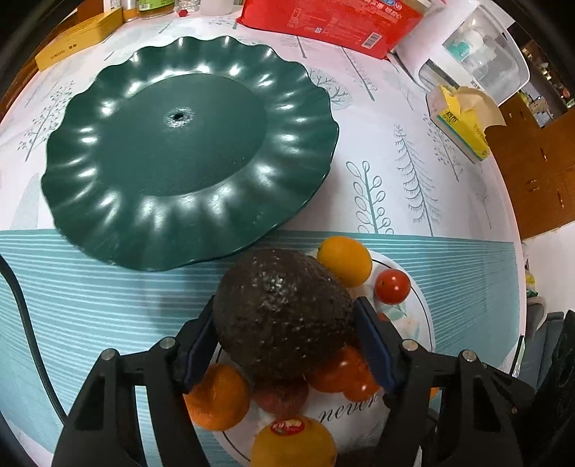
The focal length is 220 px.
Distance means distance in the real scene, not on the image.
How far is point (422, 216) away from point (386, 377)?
0.18 m

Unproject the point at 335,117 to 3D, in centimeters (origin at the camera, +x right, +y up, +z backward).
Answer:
(4.9, 12.6, -19.0)

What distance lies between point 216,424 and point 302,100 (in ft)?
0.76

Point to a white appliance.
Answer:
(474, 58)

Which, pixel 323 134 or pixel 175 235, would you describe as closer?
pixel 175 235

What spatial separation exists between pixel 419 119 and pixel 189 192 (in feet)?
1.07

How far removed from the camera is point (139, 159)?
0.399 ft

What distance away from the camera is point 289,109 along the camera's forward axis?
16.0 cm

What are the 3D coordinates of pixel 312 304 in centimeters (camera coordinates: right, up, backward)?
(1.0, -2.4, -8.4)

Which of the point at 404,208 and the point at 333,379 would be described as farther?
the point at 404,208

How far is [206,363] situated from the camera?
0.08 metres

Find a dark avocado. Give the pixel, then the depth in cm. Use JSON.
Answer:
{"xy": [283, 312], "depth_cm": 7.8}

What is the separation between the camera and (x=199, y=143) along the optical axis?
0.14m

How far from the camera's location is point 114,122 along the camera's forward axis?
12.0cm

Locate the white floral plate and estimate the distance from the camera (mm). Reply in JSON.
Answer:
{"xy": [417, 323], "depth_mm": 161}

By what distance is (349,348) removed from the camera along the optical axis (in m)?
0.11

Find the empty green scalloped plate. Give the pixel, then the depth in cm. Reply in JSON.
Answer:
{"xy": [187, 143], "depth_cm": 13.4}

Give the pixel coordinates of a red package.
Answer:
(331,21)

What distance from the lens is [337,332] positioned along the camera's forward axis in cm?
8.9

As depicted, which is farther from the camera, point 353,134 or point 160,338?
point 353,134

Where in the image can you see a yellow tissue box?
(463, 121)

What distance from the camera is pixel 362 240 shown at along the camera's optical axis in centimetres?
16.2

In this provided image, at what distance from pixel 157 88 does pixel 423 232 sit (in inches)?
11.36
